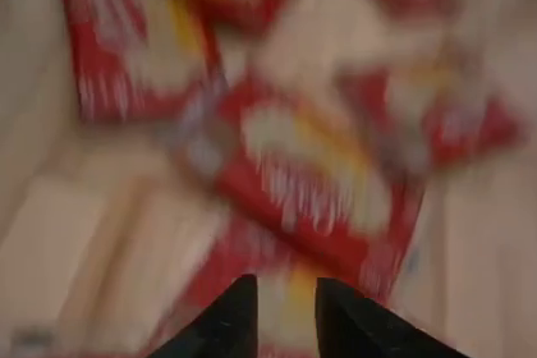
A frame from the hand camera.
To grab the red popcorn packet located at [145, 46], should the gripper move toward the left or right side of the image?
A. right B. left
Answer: B
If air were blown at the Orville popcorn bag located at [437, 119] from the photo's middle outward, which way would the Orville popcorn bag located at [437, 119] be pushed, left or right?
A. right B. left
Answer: A
